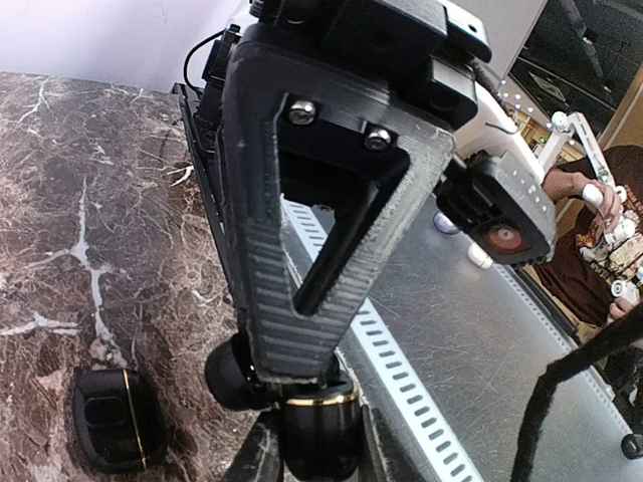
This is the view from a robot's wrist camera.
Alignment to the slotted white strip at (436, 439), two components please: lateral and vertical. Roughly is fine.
0.09 m to the right, then 0.13 m down
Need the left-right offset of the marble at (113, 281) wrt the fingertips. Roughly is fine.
0.14 m to the left
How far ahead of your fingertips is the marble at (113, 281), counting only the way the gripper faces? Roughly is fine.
0.11 m
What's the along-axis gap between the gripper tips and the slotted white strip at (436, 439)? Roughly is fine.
0.07 m
